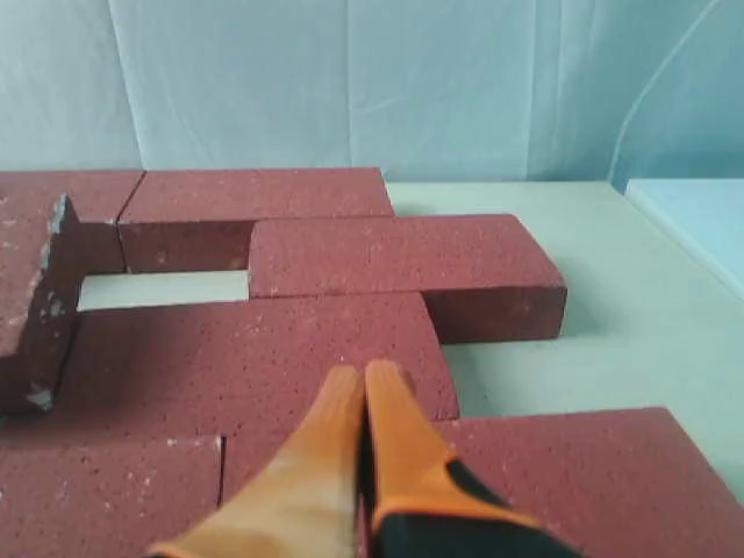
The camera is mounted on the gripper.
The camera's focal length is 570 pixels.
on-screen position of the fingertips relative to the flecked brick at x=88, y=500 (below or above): Above
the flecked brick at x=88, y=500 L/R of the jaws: Left
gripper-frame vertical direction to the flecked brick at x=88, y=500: Down
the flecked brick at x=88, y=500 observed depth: 25 centimeters
